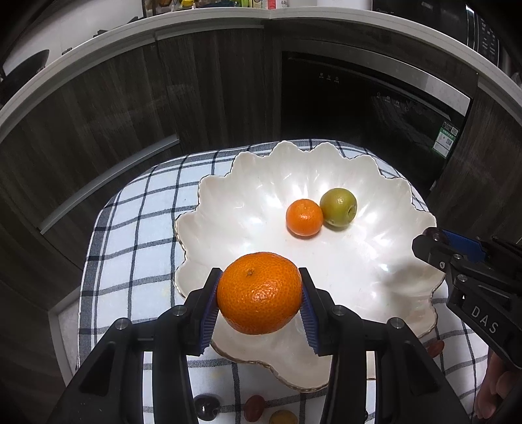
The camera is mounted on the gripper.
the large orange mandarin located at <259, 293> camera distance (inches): 3.3
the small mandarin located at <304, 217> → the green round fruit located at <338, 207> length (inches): 1.7
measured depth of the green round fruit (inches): 8.6
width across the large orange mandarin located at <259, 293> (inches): 1.6
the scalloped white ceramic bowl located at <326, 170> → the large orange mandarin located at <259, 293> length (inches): 9.0
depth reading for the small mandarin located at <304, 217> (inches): 8.6
